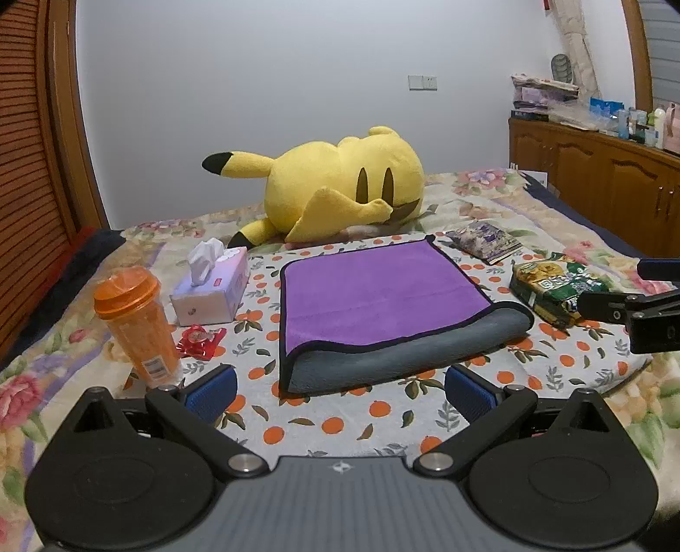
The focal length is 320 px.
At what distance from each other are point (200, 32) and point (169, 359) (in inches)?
70.43

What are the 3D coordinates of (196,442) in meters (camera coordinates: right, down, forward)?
(-0.034, 0.038, 0.063)

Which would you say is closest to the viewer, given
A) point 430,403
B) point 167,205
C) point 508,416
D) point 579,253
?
point 508,416

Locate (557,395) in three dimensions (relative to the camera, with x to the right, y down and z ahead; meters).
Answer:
(0.228, 0.123, 0.264)

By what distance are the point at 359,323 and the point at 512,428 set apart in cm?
34.5

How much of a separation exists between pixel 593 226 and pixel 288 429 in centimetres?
94.9

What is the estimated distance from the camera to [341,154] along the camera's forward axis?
73.4 cm

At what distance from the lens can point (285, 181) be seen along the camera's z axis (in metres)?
0.686

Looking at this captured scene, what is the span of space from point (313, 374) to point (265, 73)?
1.675m

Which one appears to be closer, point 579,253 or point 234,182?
point 579,253

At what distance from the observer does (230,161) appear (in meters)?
0.672

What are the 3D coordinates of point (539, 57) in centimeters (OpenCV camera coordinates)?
(132.3, -149.7, 148.1)

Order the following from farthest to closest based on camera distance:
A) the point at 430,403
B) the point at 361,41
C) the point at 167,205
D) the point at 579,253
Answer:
the point at 167,205
the point at 361,41
the point at 579,253
the point at 430,403

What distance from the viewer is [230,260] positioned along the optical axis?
510 mm

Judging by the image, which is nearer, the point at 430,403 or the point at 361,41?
the point at 430,403

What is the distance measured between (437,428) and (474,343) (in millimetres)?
118

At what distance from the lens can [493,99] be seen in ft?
5.353

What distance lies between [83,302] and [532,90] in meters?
2.222

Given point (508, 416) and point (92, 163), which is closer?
point (508, 416)

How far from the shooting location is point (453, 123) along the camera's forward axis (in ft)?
5.548

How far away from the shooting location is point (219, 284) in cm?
43.5

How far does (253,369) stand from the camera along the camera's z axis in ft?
1.178

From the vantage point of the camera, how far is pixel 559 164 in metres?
1.362
